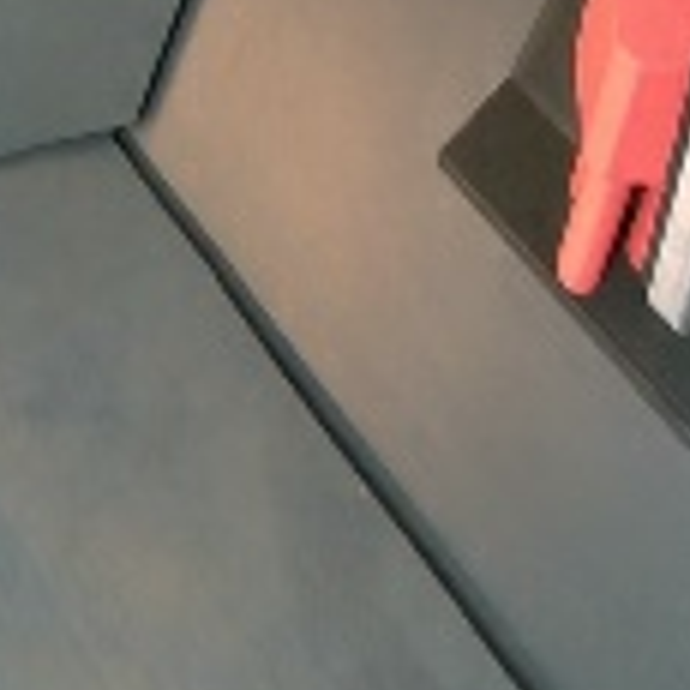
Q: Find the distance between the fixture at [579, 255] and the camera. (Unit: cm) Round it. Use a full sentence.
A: The scene depth at the fixture at [579, 255] is 31 cm.
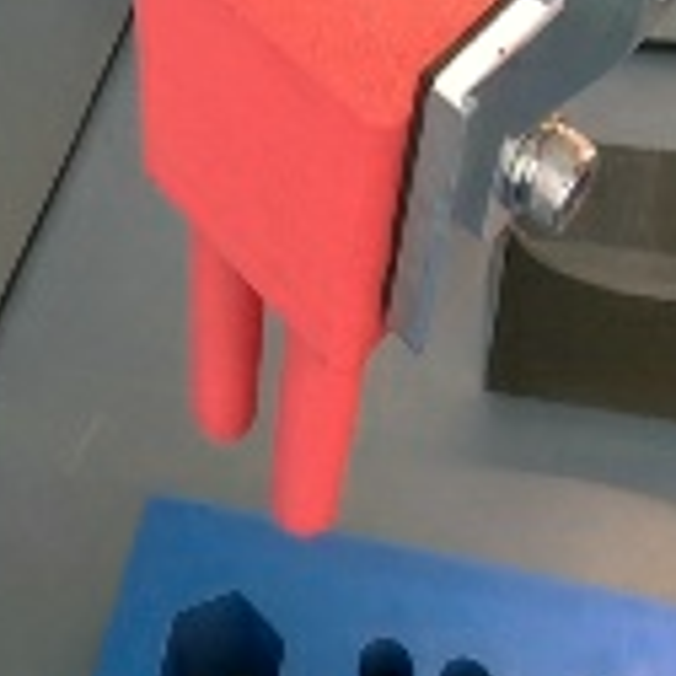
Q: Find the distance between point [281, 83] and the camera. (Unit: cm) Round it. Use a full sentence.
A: The scene depth at point [281, 83] is 12 cm.
